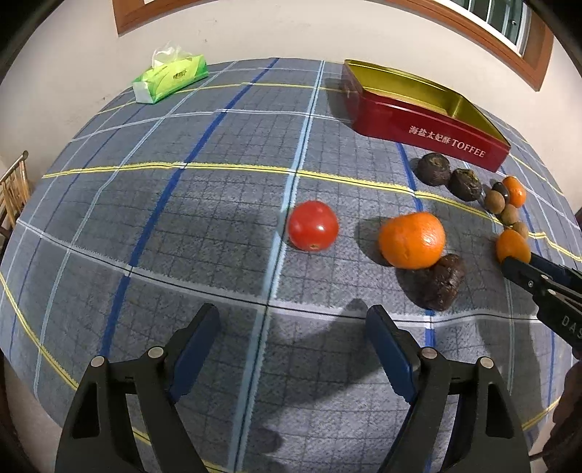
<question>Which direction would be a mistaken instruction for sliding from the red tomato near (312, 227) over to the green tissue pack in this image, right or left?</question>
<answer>right</answer>
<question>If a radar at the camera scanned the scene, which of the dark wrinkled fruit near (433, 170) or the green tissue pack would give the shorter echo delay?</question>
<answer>the dark wrinkled fruit</answer>
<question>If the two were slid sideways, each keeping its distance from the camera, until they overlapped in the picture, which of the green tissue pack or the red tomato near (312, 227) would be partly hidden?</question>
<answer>the green tissue pack</answer>
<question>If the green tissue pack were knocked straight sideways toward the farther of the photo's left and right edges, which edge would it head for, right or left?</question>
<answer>right</answer>
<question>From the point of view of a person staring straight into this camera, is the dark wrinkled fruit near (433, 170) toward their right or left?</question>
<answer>left</answer>
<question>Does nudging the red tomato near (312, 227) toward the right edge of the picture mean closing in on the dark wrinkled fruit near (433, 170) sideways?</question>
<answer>yes</answer>
